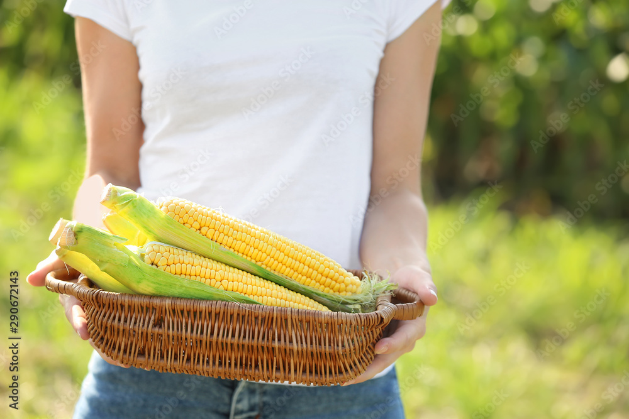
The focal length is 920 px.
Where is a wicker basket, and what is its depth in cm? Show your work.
Location: (234, 335)
Edges: (46, 284), (417, 316)
Size in the image = √((417 − 46)² + (316 − 284)²) = 372 px
Real size ≈ 37.0 cm
Depth = focal length × real size ÷ size in the image = 920 × 37.0 ÷ 372 = 91.5 cm
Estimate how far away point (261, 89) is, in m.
1.022
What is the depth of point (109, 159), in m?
1.076
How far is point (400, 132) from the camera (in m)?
1.090
